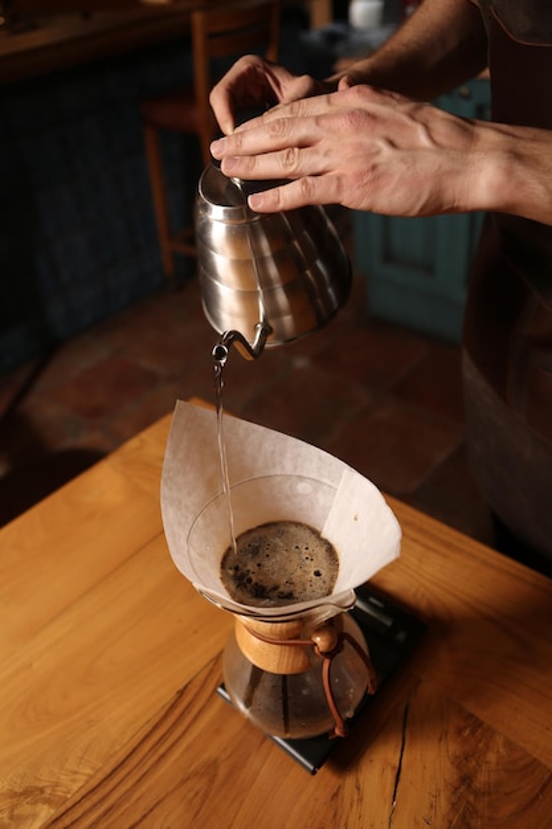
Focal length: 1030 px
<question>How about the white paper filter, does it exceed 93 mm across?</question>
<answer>yes</answer>
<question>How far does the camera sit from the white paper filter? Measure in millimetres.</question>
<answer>I'd say 715 mm.</answer>
